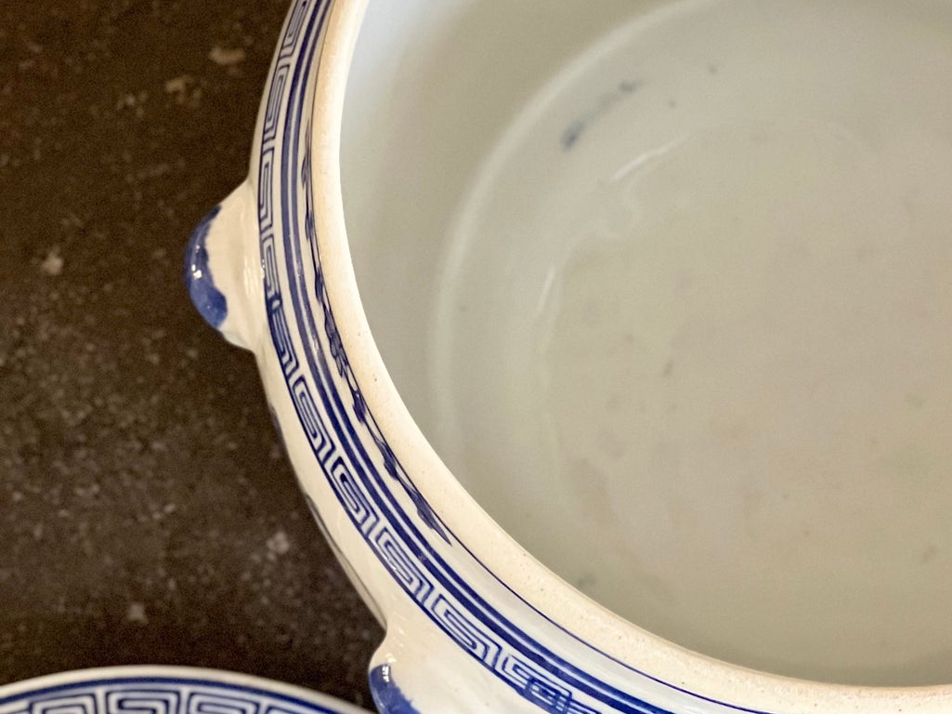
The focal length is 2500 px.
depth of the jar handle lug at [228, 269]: 18.0 inches
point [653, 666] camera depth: 16.4 inches
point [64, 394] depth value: 22.3 inches
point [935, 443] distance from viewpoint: 21.3 inches
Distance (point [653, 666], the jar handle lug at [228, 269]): 4.5 inches
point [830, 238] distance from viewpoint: 21.6 inches
